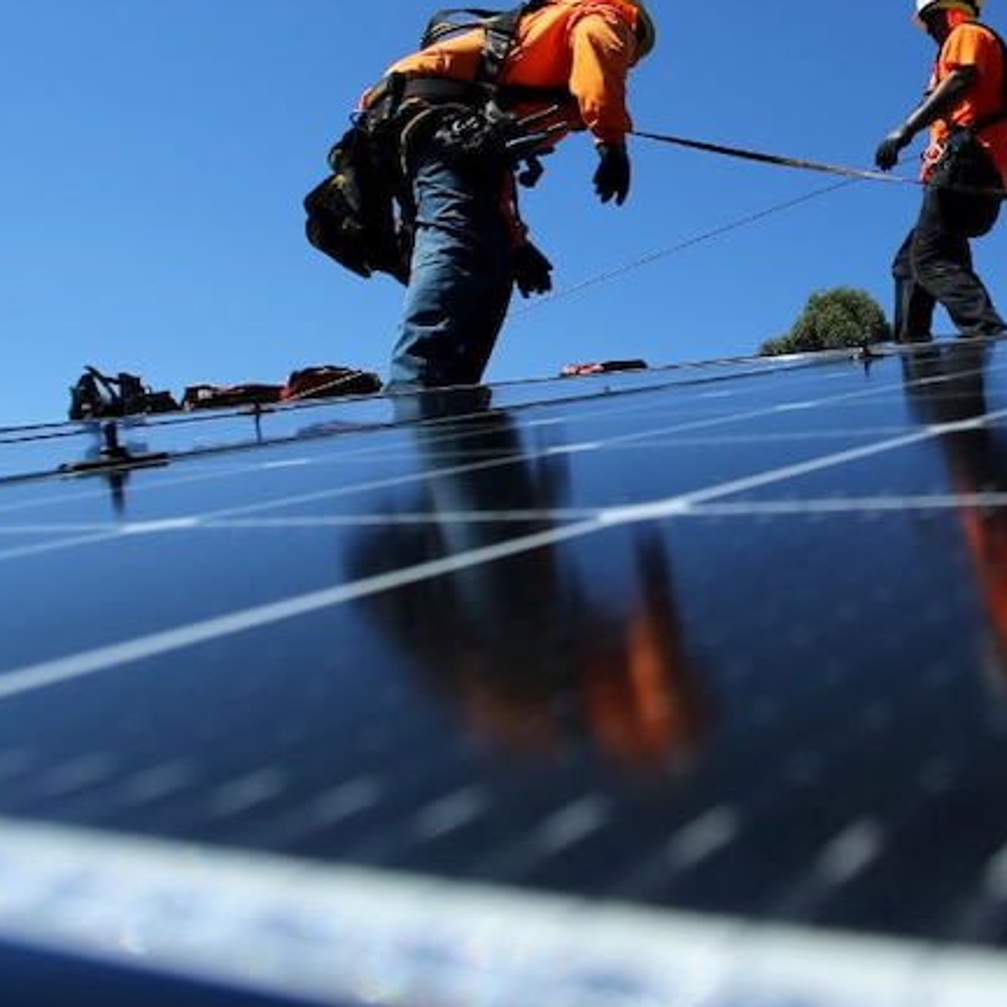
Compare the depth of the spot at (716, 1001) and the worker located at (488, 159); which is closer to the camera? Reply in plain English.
It's the spot at (716, 1001).
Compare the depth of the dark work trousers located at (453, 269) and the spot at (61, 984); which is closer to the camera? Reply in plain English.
It's the spot at (61, 984).
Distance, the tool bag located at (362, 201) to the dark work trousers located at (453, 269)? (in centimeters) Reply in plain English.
Estimated: 53 centimeters.
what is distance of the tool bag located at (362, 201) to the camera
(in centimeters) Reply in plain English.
Roughly 475 centimeters.
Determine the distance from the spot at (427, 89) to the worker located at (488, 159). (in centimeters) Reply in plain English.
Approximately 26 centimeters.
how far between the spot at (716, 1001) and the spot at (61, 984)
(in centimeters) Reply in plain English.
approx 48 centimeters
